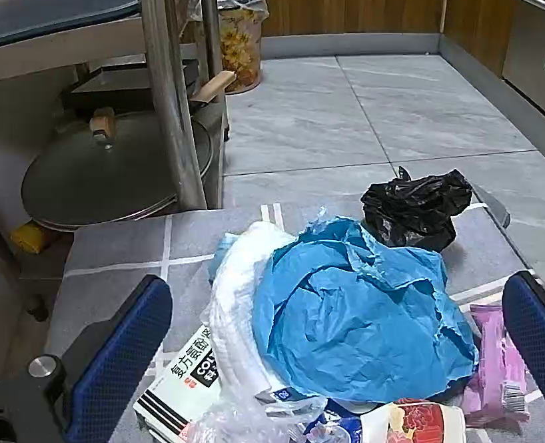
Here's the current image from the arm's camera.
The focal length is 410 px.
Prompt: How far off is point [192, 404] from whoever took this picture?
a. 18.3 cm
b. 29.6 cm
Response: b

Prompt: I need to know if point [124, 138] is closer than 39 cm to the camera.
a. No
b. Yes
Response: a

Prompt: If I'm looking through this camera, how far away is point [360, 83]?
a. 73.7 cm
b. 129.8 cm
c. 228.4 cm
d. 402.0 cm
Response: b

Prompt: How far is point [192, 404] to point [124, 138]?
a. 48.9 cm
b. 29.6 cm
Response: a

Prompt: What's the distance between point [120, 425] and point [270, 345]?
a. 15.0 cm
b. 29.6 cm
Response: a

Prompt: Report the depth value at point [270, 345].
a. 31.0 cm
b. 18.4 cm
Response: a

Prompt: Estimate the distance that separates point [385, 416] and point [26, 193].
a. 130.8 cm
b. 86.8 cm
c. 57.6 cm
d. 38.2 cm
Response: c

